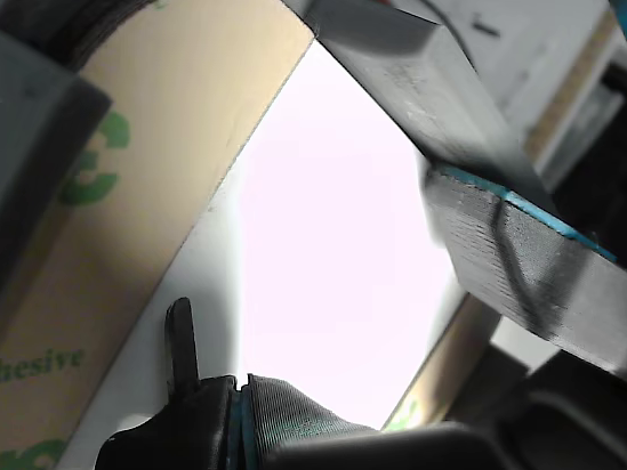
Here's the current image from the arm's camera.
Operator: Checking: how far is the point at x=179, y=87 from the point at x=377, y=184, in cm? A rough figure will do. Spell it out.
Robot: five centimetres
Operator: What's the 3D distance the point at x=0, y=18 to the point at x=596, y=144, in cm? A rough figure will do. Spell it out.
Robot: two hundred sixteen centimetres
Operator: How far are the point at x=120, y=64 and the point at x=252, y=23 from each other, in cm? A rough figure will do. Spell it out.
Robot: two centimetres
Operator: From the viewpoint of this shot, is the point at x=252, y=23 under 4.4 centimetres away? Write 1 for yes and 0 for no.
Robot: 0
